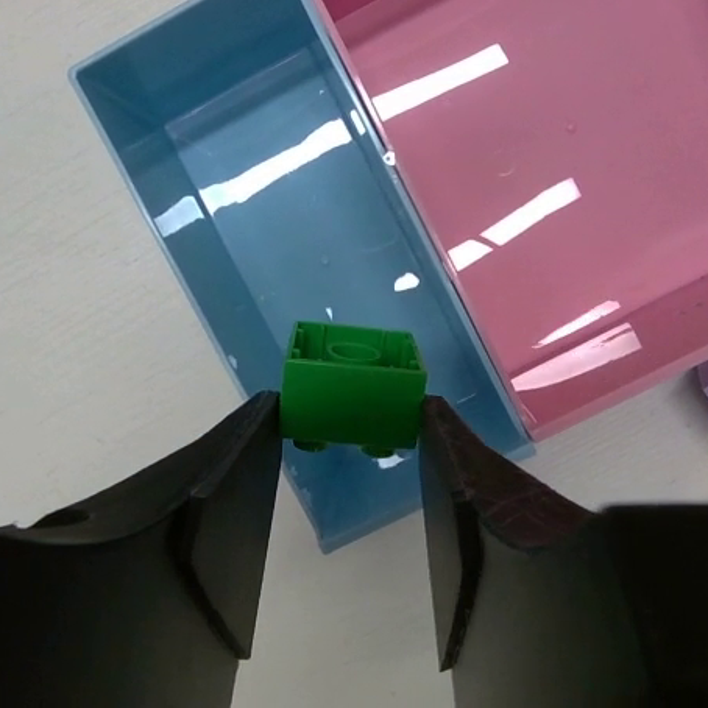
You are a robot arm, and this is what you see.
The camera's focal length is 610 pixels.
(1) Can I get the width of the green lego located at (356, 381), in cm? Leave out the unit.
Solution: 3.1
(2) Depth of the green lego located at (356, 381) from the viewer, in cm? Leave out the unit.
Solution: 13.6
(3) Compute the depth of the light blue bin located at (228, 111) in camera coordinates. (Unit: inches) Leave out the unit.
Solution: 9.7
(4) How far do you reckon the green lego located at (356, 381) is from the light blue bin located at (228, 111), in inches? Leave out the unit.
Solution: 6.3
